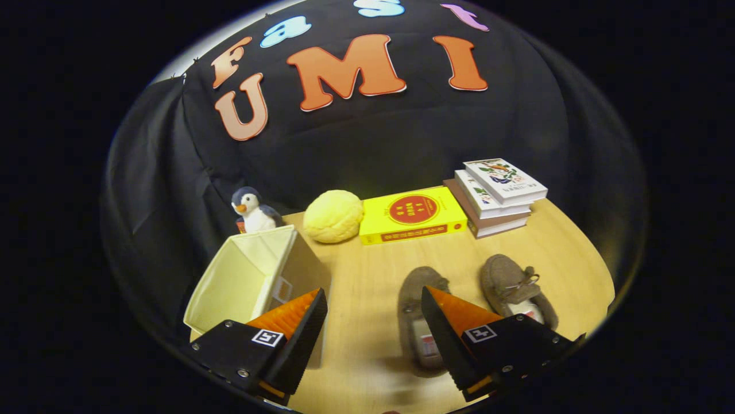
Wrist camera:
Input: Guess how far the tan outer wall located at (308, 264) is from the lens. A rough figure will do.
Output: 0.31 metres
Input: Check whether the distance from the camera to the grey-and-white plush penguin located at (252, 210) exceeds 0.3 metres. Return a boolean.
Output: True
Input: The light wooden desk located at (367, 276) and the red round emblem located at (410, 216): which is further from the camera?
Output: The red round emblem
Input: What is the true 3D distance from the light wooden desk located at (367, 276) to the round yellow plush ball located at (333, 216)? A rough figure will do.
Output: 0.18 metres
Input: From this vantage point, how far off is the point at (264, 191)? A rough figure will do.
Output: 0.79 metres
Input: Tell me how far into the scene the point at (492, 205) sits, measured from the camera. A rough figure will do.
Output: 0.38 metres
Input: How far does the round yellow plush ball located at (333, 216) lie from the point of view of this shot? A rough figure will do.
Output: 0.44 metres
